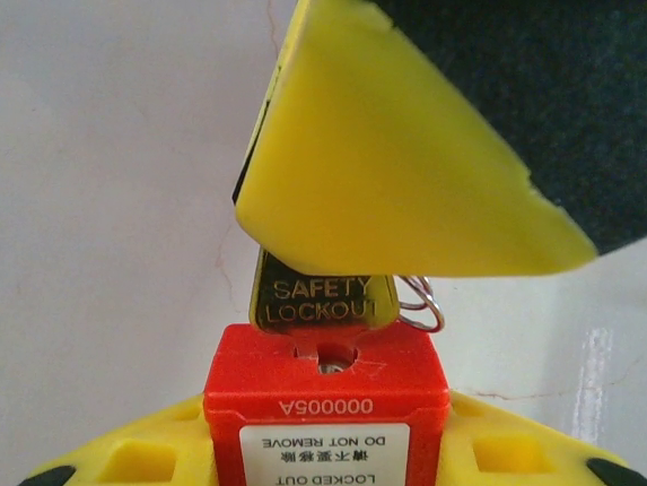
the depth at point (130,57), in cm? Around 29.7 cm.
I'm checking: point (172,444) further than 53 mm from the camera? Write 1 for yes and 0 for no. 1
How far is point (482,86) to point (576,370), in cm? Around 20.5 cm.
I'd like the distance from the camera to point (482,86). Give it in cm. Close to 3.3 cm.
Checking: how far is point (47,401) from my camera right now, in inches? About 8.3 in from the camera.
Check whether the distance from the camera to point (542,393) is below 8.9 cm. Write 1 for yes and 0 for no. 0
